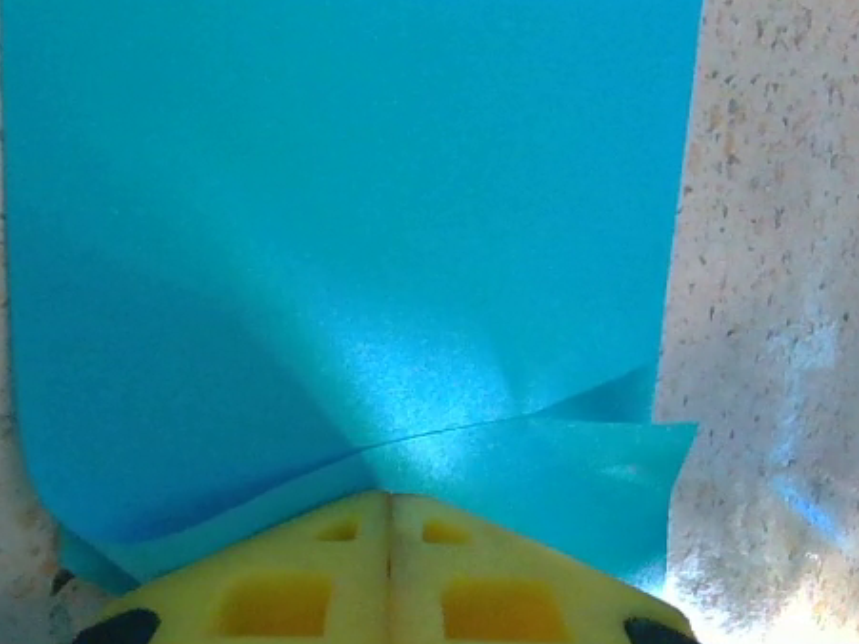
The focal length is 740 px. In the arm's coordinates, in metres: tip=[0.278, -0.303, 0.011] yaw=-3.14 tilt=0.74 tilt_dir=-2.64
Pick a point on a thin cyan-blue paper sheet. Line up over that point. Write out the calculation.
Thin cyan-blue paper sheet: at (349, 69)
Spot straight below the gripper: (375, 528)
Error right in the image ≈ -0.004 m
Error up in the image ≈ 0.057 m
Image right, in the arm's axes = (cos(yaw), sin(yaw)) = (cos(-3.14), sin(-3.14)) = (-1.000, -0.002)
Image up, in the arm's axes = (-sin(yaw), cos(yaw)) = (0.002, -1.000)
Move = error right × image right + error up × image up = -0.004 × (-1.000, -0.002) + 0.057 × (0.002, -1.000) = (0.004, -0.057) m
Target = tip + move = (0.278, -0.303) + (0.004, -0.057) = (0.282, -0.360) m
Distance to move = √(0.004² + (-0.057)²) = 0.057 m
Lined up already (within 0.02 m)? 0.057 ≥ 0.02, so no
